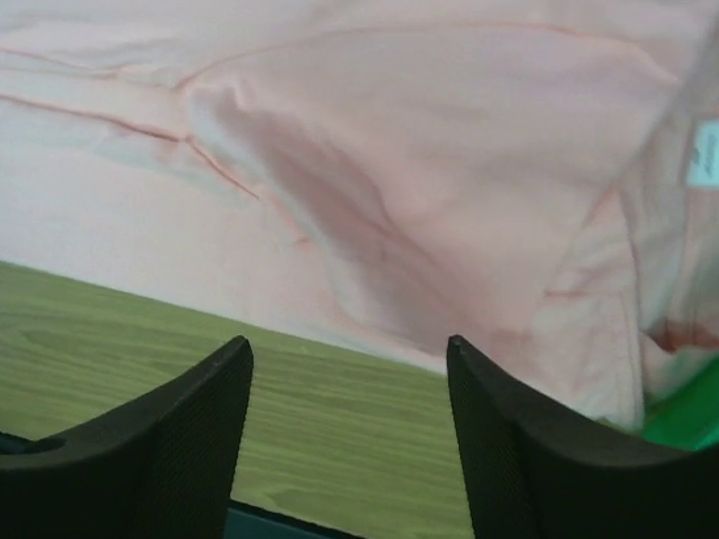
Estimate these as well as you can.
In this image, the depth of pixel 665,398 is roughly 23.7 cm.
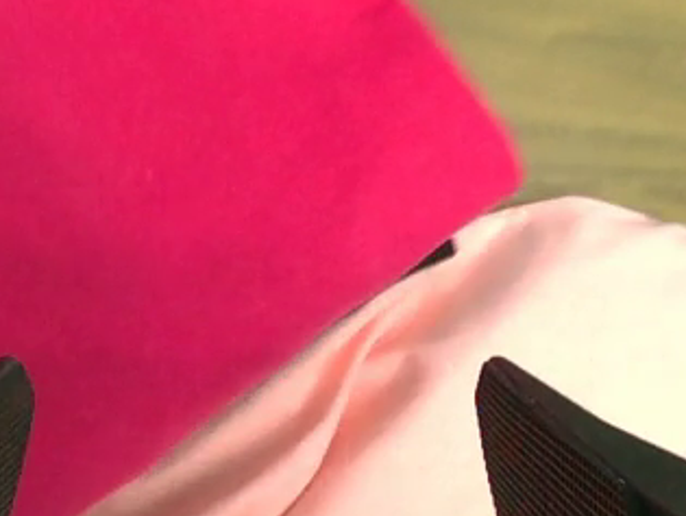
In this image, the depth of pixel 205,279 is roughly 22.2 cm.
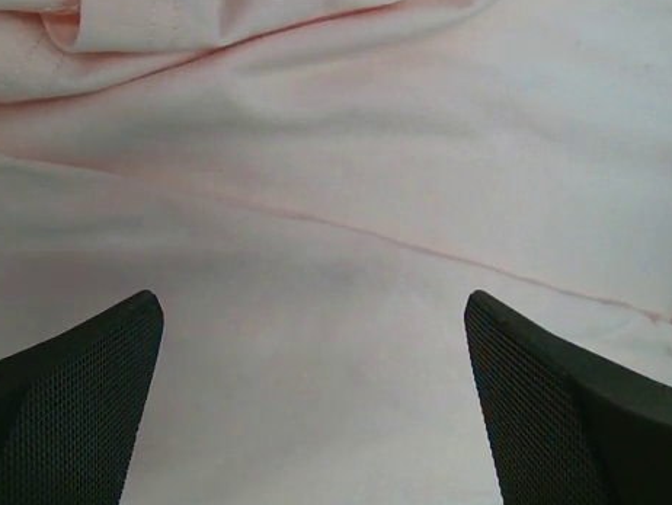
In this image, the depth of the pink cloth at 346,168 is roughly 21.3 cm.
